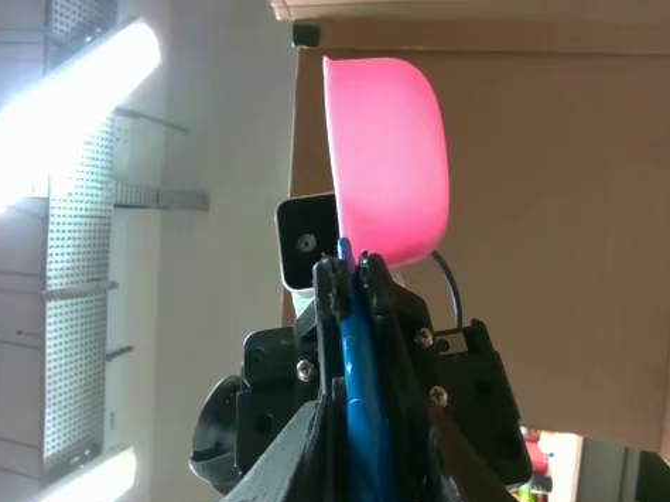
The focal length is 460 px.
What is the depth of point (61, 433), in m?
2.062
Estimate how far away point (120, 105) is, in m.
2.046
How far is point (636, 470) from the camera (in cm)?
191.5
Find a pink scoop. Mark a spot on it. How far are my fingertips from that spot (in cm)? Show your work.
Where the fingertips would meet: pixel (371, 422), depth ≈ 9.5 cm
Pink scoop: pixel (385, 125), depth ≈ 12.9 cm
Ahead = object depth - fingertip depth = 12.9 - 9.5 = 3.4 cm
Right of the fingertips ≈ 0.4 cm
Down from the fingertips ≈ -7.1 cm
Straight-line distance = √(ahead² + right² + down²) = √(3.4² + 0.4² + (-7.1)²) = 7.9 cm
